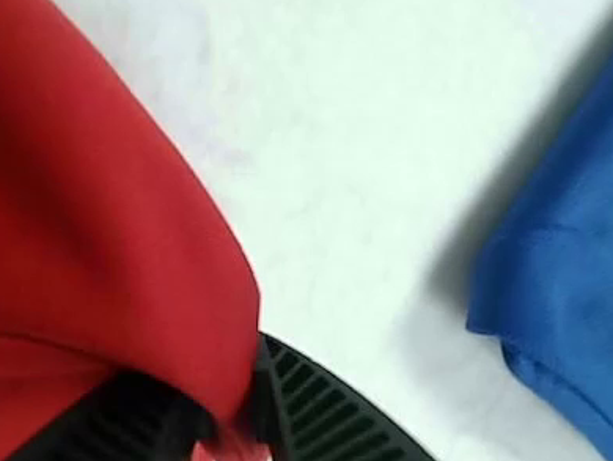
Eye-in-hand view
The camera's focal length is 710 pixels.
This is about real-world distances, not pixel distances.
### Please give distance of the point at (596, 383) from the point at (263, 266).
87 millimeters

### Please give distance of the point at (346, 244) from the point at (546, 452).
86 millimeters

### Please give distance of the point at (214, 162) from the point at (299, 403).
86 millimeters

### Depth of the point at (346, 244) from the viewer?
192 millimeters

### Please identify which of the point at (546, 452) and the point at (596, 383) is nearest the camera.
The point at (596, 383)

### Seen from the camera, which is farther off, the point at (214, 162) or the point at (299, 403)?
The point at (214, 162)

